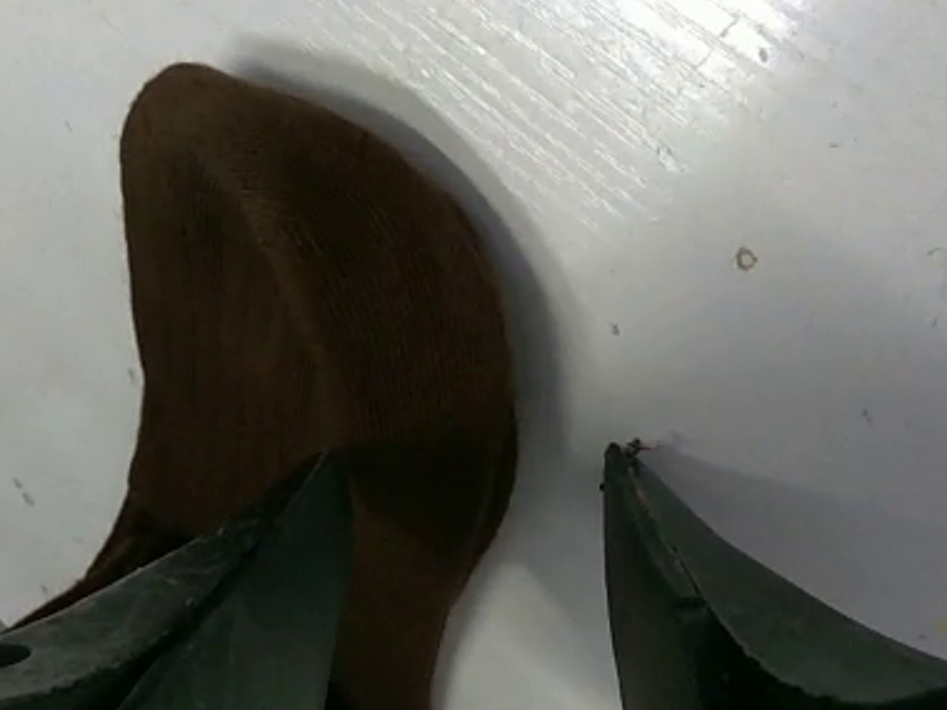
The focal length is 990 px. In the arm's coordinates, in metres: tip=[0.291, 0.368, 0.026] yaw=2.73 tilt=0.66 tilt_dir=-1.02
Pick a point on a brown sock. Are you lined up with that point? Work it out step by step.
Brown sock: at (318, 308)
Spot straight below the gripper: (481, 467)
Error right in the image: about -0.021 m
Error up in the image: about 0.026 m
Image right, in the arm's axes = (cos(yaw), sin(yaw)) = (cos(2.73), sin(2.73)) = (-0.916, 0.400)
Image up, in the arm's axes = (-sin(yaw), cos(yaw)) = (-0.400, -0.916)
Move = error right * image right + error up * image up = -0.021 * (-0.916, 0.400) + 0.026 * (-0.400, -0.916) = (0.009, -0.032) m
New position = tip + move = (0.291, 0.368) + (0.009, -0.032) = (0.300, 0.336) m
Length of the move = sqrt(0.009^2 + (-0.032)^2) = 0.033 m
Lined up (within 0.02 m)? 0.033 >= 0.02, so no
